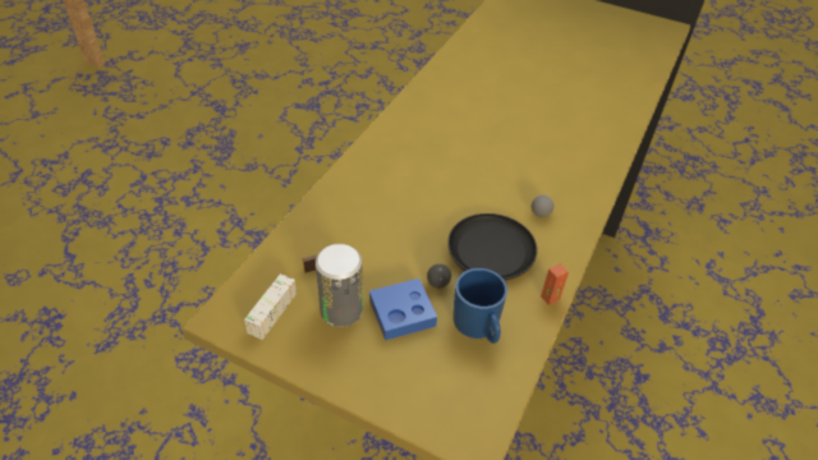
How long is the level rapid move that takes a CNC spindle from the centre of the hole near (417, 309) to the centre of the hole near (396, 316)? 3.5 centimeters
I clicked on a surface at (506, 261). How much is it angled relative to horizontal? 0 degrees
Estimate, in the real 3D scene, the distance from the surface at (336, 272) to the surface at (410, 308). 14.6 centimeters
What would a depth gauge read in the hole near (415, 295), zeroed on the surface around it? 0.5 centimeters
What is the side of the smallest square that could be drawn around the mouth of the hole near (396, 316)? 2.7 centimeters
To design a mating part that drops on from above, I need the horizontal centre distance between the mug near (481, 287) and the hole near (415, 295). 9.8 centimeters
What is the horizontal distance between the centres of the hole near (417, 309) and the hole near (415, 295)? 2.7 centimeters
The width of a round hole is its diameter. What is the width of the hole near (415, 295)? 1.8 centimeters
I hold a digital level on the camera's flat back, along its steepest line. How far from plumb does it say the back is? 46 degrees
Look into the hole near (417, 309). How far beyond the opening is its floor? 0.8 centimeters
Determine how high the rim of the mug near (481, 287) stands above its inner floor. 7.4 centimeters
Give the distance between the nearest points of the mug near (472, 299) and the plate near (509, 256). 3.8 centimeters
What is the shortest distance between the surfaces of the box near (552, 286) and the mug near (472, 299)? 8.0 centimeters
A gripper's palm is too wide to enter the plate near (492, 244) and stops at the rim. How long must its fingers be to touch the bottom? 1.4 centimeters
